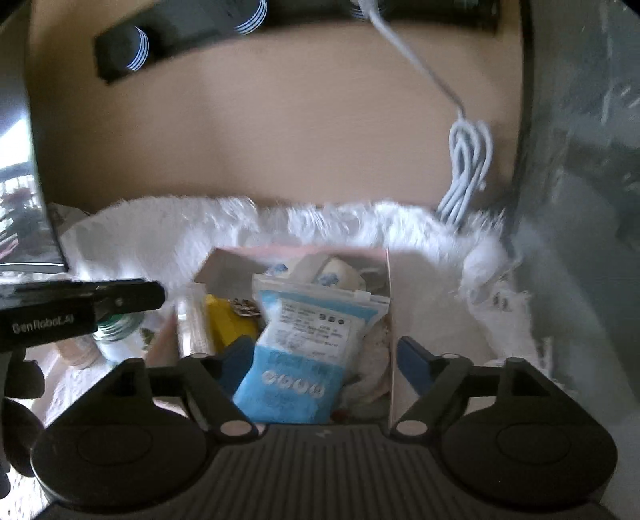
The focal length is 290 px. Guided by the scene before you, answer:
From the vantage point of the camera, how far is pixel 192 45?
0.252m

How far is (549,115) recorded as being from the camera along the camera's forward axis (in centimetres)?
19.2

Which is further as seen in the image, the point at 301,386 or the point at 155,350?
the point at 155,350

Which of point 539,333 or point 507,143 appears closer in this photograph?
point 539,333

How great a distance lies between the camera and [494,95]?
25.4 cm

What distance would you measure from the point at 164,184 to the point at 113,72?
0.196m

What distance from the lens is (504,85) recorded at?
244 millimetres

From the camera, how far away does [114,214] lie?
34.8 cm

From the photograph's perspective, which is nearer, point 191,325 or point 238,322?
point 191,325

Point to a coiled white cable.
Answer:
[468, 168]

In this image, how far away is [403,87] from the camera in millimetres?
272

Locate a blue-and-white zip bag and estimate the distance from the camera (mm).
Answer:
(308, 344), 172 mm

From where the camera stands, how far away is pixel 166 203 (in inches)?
13.72

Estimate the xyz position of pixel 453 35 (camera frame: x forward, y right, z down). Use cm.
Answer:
(22.4, 13.9, -25.1)

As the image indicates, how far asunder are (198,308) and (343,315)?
0.095 m

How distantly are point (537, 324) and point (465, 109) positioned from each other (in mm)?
240

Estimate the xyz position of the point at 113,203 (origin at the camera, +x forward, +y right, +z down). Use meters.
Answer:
(0.390, -0.346, -0.106)

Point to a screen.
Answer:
(20,180)

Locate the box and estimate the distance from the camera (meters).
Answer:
[280,252], 0.316 meters

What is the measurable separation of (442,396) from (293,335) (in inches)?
4.68

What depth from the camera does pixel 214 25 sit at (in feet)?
0.762
